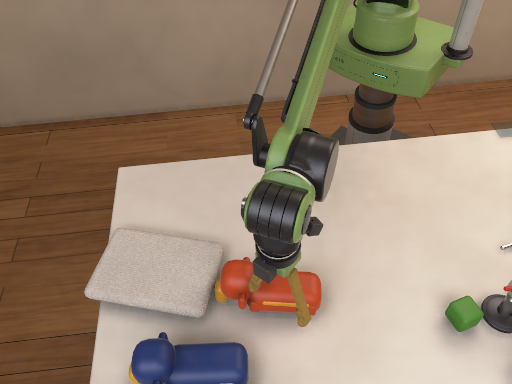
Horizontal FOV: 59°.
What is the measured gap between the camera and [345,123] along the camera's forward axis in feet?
7.904

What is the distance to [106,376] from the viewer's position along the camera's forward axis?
84.3cm

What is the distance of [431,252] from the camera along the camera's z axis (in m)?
1.000

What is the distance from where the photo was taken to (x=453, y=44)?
130.5 centimetres

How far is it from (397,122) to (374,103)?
925 millimetres

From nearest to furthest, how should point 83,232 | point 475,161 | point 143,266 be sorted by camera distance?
point 143,266 < point 475,161 < point 83,232

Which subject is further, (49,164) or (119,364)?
(49,164)

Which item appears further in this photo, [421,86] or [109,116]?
[109,116]

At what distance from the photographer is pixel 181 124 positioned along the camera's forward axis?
2.451 metres

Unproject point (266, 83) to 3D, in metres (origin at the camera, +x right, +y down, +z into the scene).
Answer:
(0.015, -0.159, 0.668)

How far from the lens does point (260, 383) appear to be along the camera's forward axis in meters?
0.825

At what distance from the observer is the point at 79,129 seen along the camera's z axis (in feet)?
8.048

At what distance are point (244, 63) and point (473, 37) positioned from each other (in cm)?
120.8

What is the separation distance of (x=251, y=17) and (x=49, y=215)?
51.64 inches

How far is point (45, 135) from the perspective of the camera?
242.9 centimetres

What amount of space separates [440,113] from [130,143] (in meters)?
1.644

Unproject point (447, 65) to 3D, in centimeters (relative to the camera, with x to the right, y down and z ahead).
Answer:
(56.3, -37.2, 134.2)

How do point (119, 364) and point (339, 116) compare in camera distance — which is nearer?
point (119, 364)

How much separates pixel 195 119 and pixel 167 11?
1.895ft

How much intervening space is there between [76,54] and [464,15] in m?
1.754

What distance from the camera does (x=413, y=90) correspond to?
133.6cm

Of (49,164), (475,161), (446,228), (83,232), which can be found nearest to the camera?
(446,228)

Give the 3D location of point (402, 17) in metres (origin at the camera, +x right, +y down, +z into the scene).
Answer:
(0.405, -0.483, 1.263)
